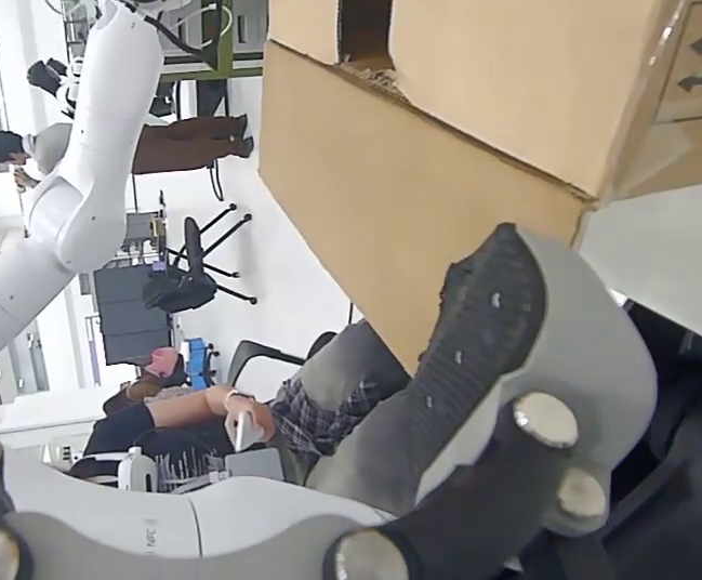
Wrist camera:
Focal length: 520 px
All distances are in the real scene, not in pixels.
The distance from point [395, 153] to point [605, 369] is 18.6 cm.
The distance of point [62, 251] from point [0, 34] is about 660.3 cm.
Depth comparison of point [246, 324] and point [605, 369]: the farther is point [246, 324].
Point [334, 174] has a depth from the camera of 31.8 cm.
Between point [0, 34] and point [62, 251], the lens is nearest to point [62, 251].
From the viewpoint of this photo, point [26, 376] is 560.5 cm away.
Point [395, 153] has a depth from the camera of 25.6 cm.
